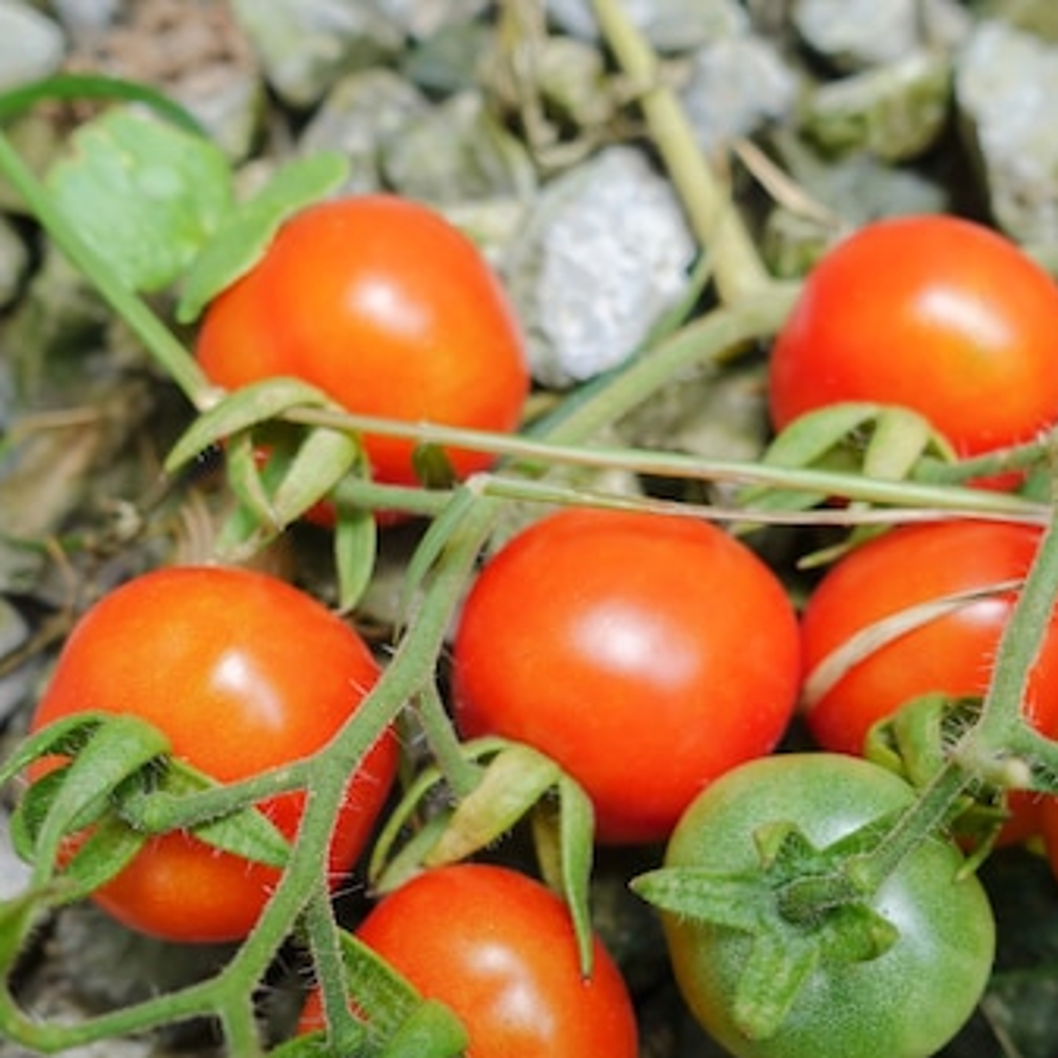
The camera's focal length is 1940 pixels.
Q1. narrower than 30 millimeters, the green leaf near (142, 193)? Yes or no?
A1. Yes.

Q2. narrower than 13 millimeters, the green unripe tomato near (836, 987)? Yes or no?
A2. No.

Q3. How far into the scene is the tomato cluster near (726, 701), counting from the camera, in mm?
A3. 172 millimeters.

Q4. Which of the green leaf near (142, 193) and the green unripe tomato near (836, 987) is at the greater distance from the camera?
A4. The green leaf.

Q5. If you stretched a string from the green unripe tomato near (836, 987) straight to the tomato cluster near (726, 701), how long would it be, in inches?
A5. 1.2 inches.

